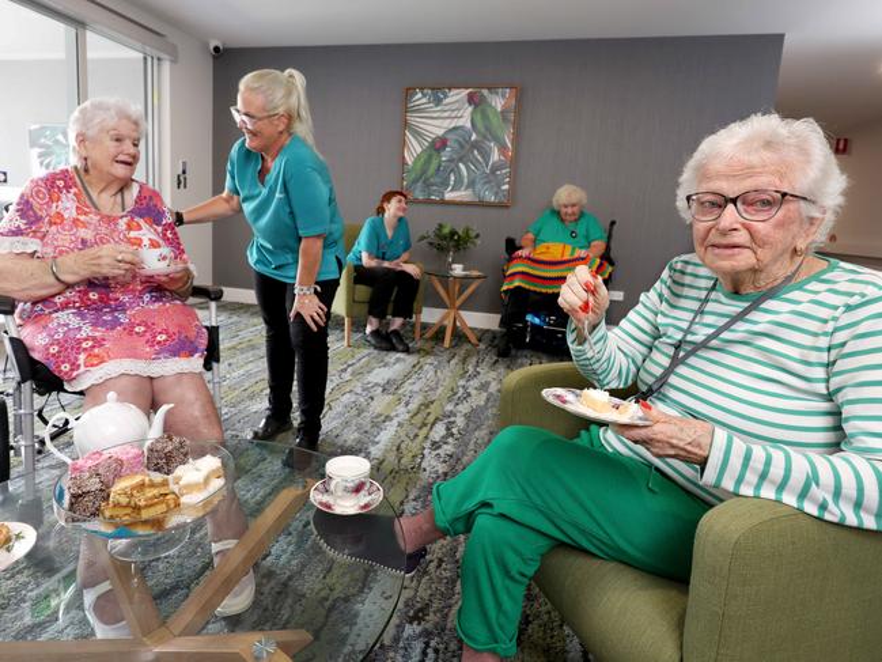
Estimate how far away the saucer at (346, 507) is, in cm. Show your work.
Opposite edges: (308, 496), (384, 497)
Real span: about 14.8 cm
Apparent span = sqrt((384 - 308)^2 + (497 - 496)^2) = 76 px
Focal length: about 540 px
Distance from the camera = focal length * real span / apparent span = 540 * 14.8 / 76 = 105.2 cm
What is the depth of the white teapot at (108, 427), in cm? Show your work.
Opposite edges: (43, 434), (174, 404)
Real span: about 25.5 cm
Apparent span = sqrt((174 - 43)^2 + (434 - 404)^2) = 134 px
Distance from the camera = focal length * real span / apparent span = 540 * 25.5 / 134 = 102.8 cm
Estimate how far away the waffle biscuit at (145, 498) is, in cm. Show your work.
Opposite edges: (100, 511), (179, 498)
Real span: about 12.3 cm
Apparent span = sqrt((179 - 100)^2 + (511 - 498)^2) = 80 px
Distance from the camera = focal length * real span / apparent span = 540 * 12.3 / 80 = 83.0 cm
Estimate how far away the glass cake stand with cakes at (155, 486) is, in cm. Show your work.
Opposite edges: (53, 511), (234, 468)
Real span: about 29.7 cm
Apparent span = sqrt((234 - 53)^2 + (511 - 468)^2) = 186 px
Distance from the camera = focal length * real span / apparent span = 540 * 29.7 / 186 = 86.2 cm
